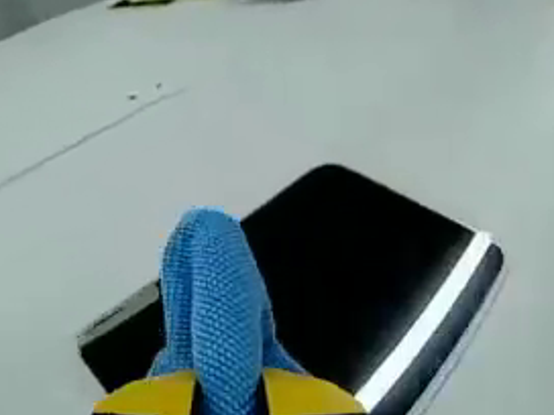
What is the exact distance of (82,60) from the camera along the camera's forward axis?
1.872 feet

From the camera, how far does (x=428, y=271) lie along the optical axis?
0.250m

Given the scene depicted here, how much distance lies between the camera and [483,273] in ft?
0.801

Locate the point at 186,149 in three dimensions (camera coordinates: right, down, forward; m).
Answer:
(-0.078, -0.050, 0.367)

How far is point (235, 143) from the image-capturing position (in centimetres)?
37.2

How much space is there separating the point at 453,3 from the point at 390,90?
0.437 metres

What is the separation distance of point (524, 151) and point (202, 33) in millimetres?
479

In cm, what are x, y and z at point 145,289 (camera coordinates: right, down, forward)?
(-7.8, 5.0, 24.7)

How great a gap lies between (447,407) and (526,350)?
2.41 inches

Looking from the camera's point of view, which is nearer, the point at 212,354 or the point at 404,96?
the point at 212,354

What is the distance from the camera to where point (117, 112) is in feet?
1.406

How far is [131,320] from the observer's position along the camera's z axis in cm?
23.0

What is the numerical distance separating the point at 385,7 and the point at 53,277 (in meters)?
0.669

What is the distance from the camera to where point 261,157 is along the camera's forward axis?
353mm

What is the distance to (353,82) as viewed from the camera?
0.451 meters

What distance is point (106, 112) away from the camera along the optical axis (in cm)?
43.0

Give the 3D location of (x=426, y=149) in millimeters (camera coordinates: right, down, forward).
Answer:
(129, -48, 352)

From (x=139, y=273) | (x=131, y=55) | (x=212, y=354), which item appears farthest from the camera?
(x=131, y=55)

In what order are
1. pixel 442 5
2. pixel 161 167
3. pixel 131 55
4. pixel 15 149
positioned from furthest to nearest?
1. pixel 442 5
2. pixel 131 55
3. pixel 15 149
4. pixel 161 167

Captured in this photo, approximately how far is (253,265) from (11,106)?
50.2 centimetres

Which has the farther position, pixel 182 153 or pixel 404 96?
pixel 404 96

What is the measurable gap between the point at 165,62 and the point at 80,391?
44.2 cm
